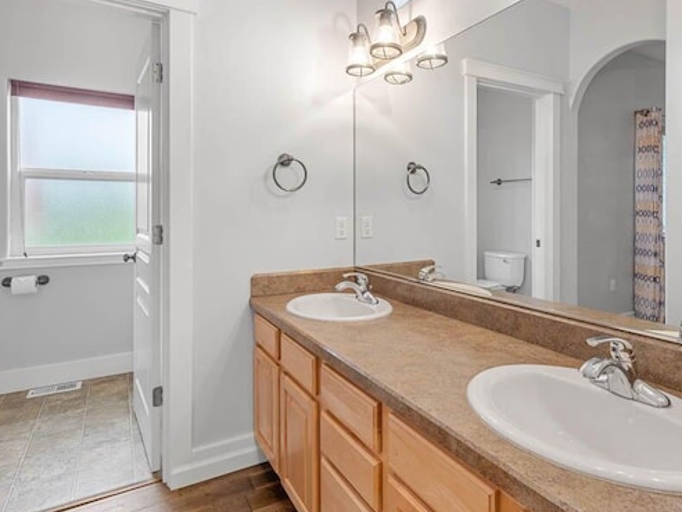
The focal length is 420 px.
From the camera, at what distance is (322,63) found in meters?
2.13

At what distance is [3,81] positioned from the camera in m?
2.79

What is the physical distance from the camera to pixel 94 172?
3.18 meters

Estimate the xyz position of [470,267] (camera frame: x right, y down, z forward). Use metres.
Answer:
(0.50, 0.04, 1.61)

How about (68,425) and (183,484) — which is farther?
(68,425)

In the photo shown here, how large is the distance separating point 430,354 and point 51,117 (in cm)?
316

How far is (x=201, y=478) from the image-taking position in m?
1.90

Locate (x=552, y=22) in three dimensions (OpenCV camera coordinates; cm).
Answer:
(64, -70, 126)

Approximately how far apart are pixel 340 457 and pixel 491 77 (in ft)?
4.45

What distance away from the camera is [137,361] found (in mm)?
2368

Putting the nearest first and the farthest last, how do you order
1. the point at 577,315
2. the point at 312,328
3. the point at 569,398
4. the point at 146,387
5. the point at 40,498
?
the point at 569,398, the point at 577,315, the point at 312,328, the point at 40,498, the point at 146,387

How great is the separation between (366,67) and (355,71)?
10 centimetres

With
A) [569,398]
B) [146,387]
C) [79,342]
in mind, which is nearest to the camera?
[569,398]

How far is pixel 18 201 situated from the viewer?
2910 millimetres

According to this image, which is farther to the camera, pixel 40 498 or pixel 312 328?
pixel 40 498

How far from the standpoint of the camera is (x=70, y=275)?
3.05 m

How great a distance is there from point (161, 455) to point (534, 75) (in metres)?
2.14

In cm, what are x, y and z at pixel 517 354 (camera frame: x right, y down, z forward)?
(49, 27, 116)

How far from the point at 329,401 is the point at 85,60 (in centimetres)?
305

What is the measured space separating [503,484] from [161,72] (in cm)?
193

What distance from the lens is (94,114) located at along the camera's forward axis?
3.16 metres

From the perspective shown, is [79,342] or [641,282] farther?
[79,342]

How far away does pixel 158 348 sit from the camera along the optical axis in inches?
76.0
